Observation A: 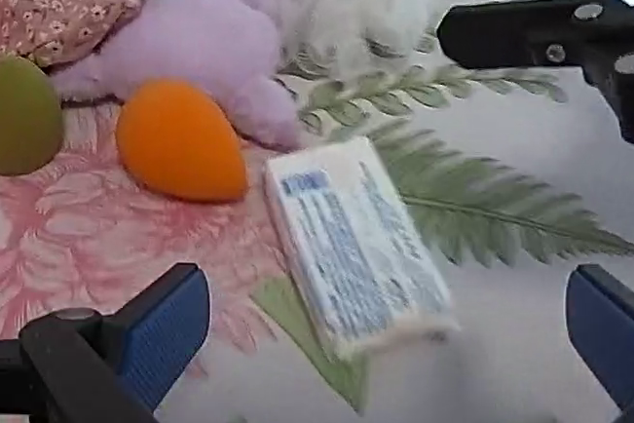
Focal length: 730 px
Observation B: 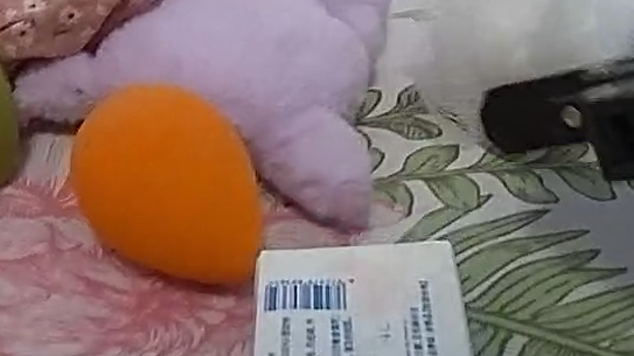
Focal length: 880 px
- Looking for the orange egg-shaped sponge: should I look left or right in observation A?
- Left.
